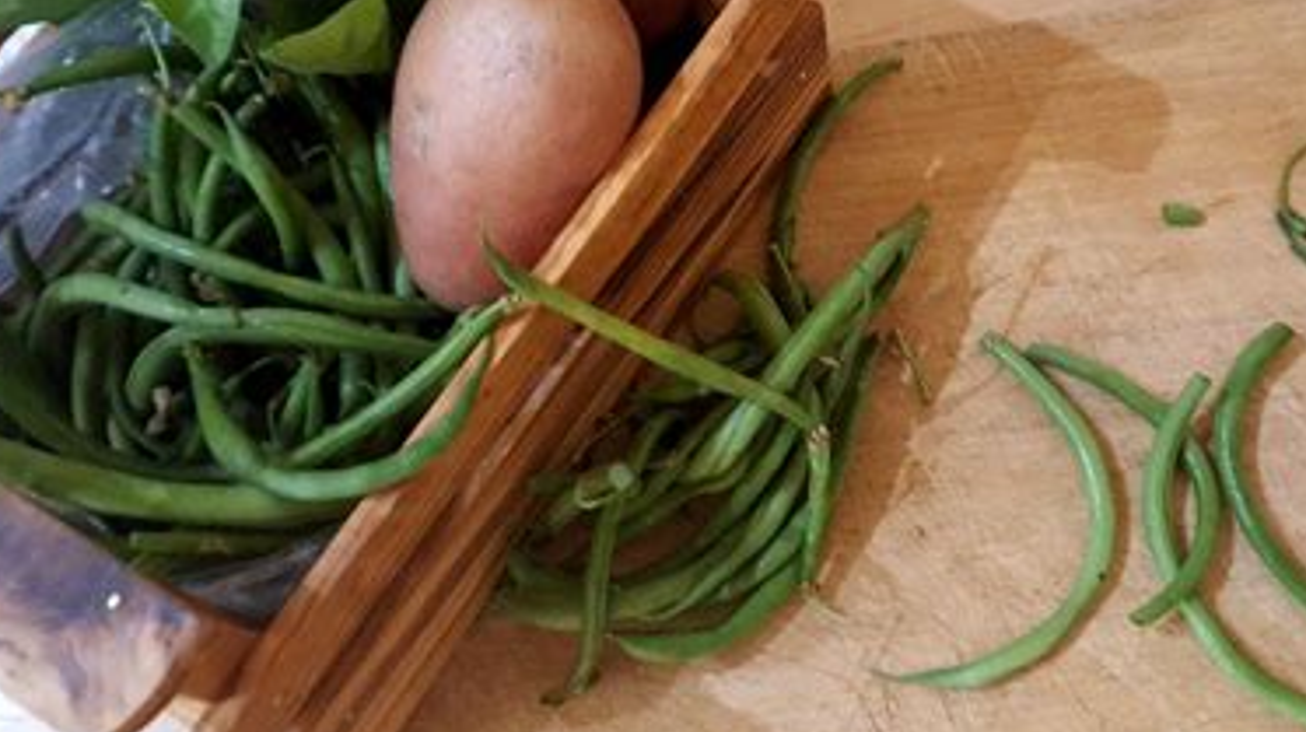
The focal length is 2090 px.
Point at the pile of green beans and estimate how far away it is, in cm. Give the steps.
Position in the image: (709, 453)
Opposite edges: (561, 698), (898, 68)
Span in pixels = √((898 − 561)² + (698 − 68)²) = 714 px
Actual span ≈ 22.7 cm
Depth = focal length × actual span ÷ span in pixels = 2090 × 22.7 ÷ 714 = 66.4 cm
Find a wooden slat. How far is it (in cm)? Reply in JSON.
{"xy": [516, 362], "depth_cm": 59.6}
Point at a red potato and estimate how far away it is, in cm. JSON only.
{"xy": [505, 113], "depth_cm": 59.9}
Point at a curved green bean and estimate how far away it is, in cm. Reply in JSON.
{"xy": [124, 485], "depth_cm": 57.6}
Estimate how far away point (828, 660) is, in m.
0.67
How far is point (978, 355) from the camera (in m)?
0.71
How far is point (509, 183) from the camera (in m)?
0.60
